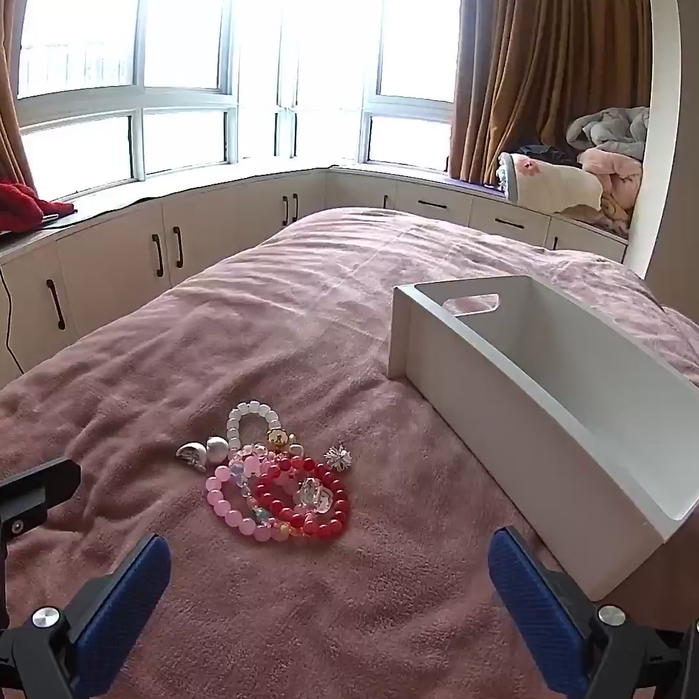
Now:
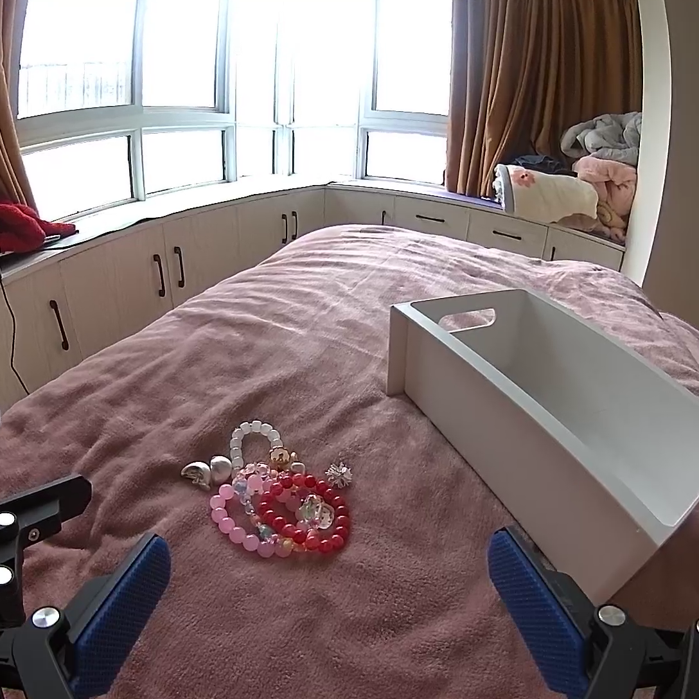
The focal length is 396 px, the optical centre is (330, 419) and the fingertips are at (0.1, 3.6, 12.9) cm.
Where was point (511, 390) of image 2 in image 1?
[516, 375]
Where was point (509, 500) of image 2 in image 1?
[512, 488]
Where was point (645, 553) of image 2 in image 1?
[650, 547]
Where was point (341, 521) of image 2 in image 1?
[340, 505]
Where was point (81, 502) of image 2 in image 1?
[70, 487]
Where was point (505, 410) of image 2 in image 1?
[514, 397]
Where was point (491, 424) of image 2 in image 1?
[497, 411]
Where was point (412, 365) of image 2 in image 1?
[414, 348]
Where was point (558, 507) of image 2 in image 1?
[564, 498]
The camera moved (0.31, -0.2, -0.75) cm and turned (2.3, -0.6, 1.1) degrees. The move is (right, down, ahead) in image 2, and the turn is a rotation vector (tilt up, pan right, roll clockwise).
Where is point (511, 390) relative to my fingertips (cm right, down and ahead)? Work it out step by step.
Match in image 1: (516, 375)
Lens distortion: too large to triangulate
Depth ≈ 23.7 cm
Right of the camera ≈ 11.7 cm
Down from the camera ≈ -1.9 cm
From the fingertips = (right, down, depth) − fingertips = (11.7, -1.9, 23.7) − (0.1, 3.6, 12.9) = (11.6, -5.5, 10.8) cm
Between the fingers? no
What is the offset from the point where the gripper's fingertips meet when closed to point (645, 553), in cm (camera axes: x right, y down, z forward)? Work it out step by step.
Match in image 1: (650, 547)
Lens distortion: too large to triangulate
Depth ≈ 15.7 cm
Right of the camera ≈ 17.4 cm
Down from the camera ≈ 7.4 cm
From the fingertips = (right, down, depth) − fingertips = (17.4, 7.4, 15.7) − (0.1, 3.6, 12.9) = (17.3, 3.8, 2.8) cm
Between the fingers? no
